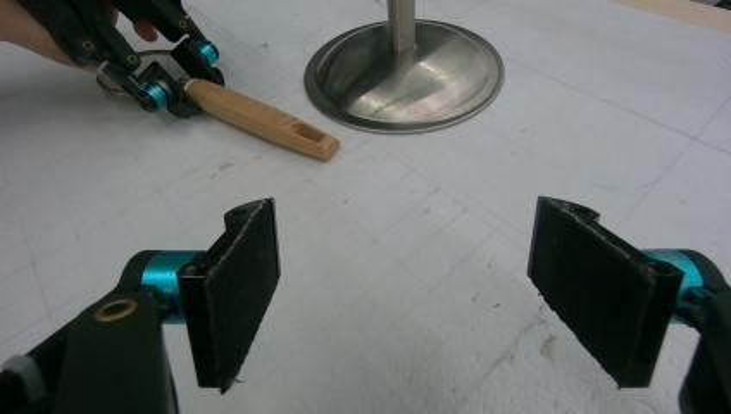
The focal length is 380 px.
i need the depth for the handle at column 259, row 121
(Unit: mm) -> 229 mm
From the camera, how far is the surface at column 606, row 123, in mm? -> 226 mm
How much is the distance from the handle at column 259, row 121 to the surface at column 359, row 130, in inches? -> 2.5 in
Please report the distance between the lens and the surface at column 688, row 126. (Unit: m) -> 0.217 m
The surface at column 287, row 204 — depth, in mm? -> 208 mm
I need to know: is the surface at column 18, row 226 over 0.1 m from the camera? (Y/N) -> Y
